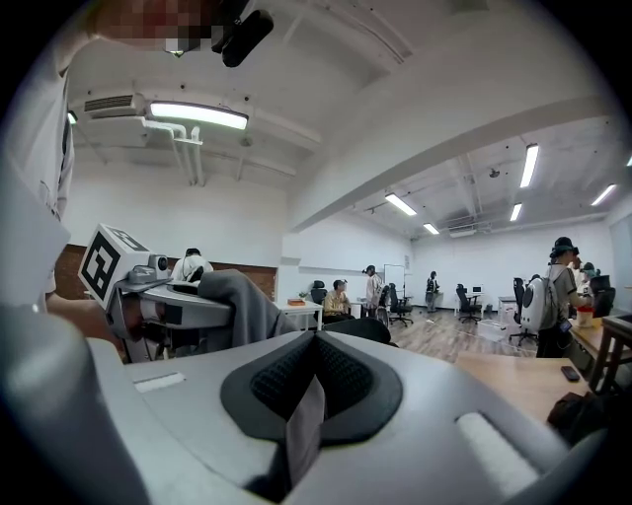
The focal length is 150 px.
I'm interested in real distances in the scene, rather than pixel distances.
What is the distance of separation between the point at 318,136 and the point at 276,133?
655 mm

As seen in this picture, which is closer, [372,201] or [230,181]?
[230,181]

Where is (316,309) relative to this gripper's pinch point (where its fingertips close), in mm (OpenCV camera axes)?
(33, 910, 2503)

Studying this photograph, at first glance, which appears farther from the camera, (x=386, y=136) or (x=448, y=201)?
(x=448, y=201)

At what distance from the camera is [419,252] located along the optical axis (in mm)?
5556

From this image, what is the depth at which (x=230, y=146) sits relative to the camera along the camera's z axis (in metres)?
2.081

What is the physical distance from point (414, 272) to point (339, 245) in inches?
161.51

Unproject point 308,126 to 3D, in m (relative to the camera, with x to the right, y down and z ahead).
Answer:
(-0.099, -1.987, 1.871)

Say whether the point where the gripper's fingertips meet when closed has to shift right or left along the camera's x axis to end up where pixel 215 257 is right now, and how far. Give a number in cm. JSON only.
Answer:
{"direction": "left", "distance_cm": 178.8}

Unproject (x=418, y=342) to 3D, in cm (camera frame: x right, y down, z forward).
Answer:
(210.4, 177.4, 244.1)

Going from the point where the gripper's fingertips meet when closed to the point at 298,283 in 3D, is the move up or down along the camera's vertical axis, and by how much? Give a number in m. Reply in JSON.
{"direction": "down", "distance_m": 0.581}

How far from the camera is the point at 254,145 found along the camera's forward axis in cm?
215.7

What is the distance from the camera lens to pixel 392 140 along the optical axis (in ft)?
3.508

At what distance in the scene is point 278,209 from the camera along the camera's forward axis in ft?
10.227

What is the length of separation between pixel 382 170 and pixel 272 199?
8.110ft

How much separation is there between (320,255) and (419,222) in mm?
4206

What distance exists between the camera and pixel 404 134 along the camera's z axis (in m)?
0.963

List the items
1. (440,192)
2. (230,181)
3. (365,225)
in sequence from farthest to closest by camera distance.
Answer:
(365,225), (440,192), (230,181)

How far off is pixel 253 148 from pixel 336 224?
8.641 feet

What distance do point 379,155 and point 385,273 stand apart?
4151mm

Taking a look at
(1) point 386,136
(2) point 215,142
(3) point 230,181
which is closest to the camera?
(1) point 386,136

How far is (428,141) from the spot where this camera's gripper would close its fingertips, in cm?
143.9

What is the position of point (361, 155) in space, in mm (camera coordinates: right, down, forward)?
(503, -1084, 1391)

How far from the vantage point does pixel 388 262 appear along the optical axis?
505.6 cm

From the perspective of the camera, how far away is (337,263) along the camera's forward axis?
12.793 ft

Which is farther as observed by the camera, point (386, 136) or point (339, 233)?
point (339, 233)

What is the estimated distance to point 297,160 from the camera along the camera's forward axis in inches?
100.82
